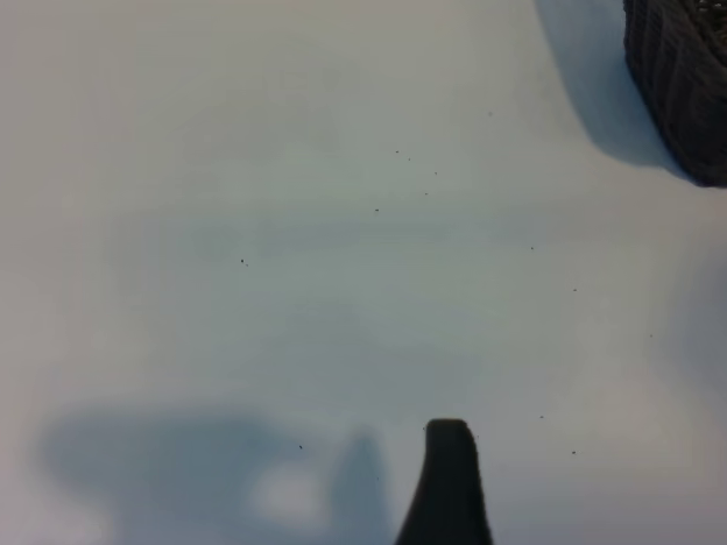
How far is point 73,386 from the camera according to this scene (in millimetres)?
333

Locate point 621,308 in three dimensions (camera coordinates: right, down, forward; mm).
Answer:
(159, 22, 371)

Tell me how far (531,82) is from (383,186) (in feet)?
0.505

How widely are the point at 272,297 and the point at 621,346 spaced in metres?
0.210

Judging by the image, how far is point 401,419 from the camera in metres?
0.333

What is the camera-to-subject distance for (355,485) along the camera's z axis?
0.316m

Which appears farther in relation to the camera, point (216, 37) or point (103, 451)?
point (216, 37)

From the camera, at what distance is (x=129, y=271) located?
0.368m

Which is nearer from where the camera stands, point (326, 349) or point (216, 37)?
point (326, 349)

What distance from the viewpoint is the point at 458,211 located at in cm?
39.9

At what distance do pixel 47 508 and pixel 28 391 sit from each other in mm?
63

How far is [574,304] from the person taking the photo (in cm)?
37.1

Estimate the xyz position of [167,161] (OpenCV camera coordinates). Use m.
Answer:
(-0.133, -0.075, 0.407)

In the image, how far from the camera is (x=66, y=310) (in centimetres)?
35.4

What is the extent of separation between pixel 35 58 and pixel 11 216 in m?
0.139

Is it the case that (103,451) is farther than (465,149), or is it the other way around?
(465,149)

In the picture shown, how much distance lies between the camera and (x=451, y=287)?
37.2 centimetres

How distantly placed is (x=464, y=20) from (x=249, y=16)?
0.570ft

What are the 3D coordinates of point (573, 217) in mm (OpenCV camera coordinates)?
(140, -37, 400)

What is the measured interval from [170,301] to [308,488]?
135mm

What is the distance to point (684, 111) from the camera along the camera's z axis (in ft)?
1.281
